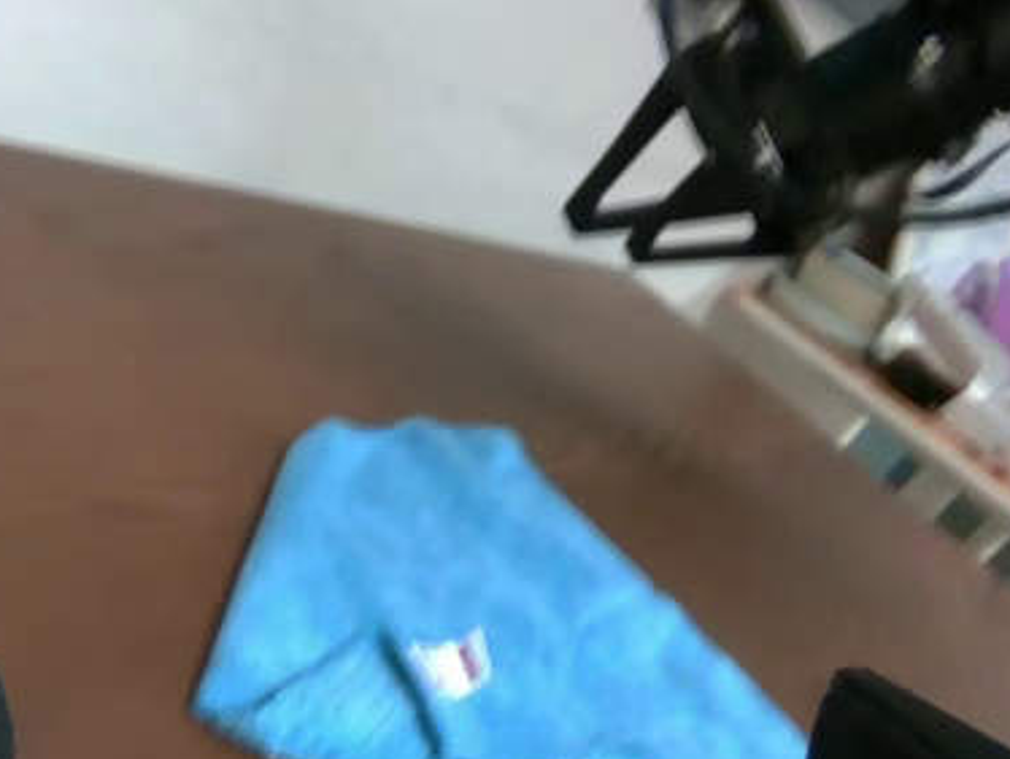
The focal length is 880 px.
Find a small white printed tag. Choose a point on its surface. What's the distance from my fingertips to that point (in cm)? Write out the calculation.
Where the fingertips would meet: pixel (392, 709), depth ~ 9.5 cm
Small white printed tag: pixel (452, 663), depth ~ 35.5 cm
Ahead = object depth - fingertip depth = 35.5 - 9.5 = 26.0 cm
Right of the fingertips ~ 2.2 cm
Down from the fingertips ~ 7.3 cm
Straight-line distance = sqrt(ahead**2 + right**2 + down**2) = sqrt(26.0**2 + 2.2**2 + 7.3**2) = 27.1 cm
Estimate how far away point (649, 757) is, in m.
0.391
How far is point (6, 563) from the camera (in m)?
0.318
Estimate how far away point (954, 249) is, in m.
1.646
